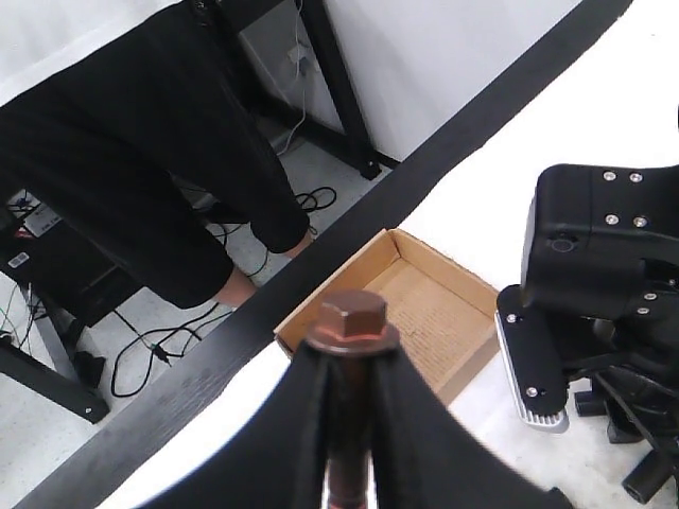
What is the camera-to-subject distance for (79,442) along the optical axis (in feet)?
4.780

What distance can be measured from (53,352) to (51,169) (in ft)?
3.689

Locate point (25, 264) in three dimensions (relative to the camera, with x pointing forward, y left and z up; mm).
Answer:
(1491, 886, -92)

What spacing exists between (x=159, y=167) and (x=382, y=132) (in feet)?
2.959

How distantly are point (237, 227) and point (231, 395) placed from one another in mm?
1412

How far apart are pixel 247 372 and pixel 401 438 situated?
1.515 feet

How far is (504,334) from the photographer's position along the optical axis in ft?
0.999

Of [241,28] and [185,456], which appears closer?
[185,456]

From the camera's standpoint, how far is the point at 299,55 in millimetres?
1602

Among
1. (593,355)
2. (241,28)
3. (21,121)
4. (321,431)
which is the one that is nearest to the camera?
(321,431)

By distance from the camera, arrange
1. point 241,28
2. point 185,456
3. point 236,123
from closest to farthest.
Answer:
point 185,456 → point 236,123 → point 241,28

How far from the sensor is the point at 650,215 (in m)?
0.214

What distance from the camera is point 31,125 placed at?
649 millimetres

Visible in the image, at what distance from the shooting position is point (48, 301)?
1711 millimetres

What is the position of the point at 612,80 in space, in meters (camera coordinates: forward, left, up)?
(0.616, -0.317, 0.177)

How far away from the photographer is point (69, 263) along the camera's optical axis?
157.2cm

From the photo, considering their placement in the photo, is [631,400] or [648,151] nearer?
[631,400]

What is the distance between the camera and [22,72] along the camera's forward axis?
57.9cm

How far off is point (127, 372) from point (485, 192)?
4.517 feet

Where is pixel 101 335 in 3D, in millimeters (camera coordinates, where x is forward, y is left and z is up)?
(1737, 786, -342)

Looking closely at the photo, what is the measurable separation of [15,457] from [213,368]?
1.351 meters

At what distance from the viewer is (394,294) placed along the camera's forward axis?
0.521m

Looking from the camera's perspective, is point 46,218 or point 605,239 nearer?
point 605,239
